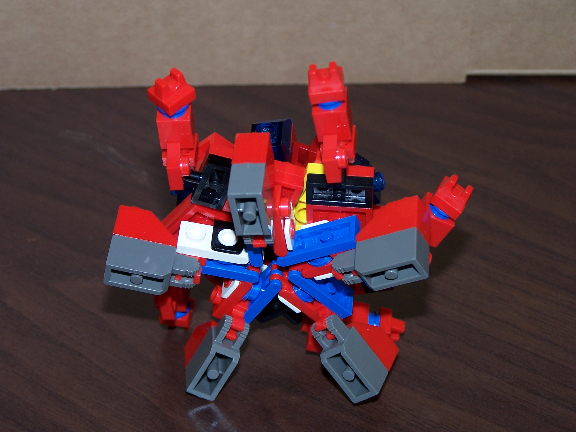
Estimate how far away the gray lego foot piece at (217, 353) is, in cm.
41.3
